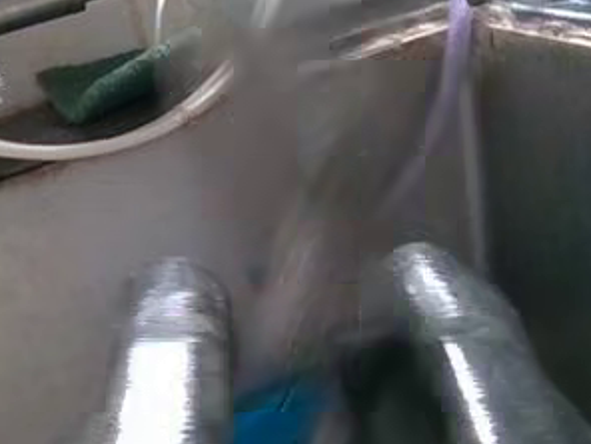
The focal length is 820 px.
**Distance of pixel x=156, y=111 from the lens?**
Approximately 368 millimetres

**Depth estimate for pixel x=522, y=35, please.**
Approximately 376 millimetres

**which one closer to camera, pixel x=148, y=277 or pixel x=174, y=53?**
Pixel x=148, y=277

**I want to know how far pixel x=64, y=357 is from the camera.**
Approximately 394 millimetres

**What depth would a depth sensor at the camera report for pixel x=488, y=145?**
Approximately 428 millimetres

**distance from pixel x=148, y=277 to pixel x=174, y=53?**
Approximately 293 millimetres

**Give the depth of pixel x=86, y=311 relative to the camera.**
Approximately 392 millimetres

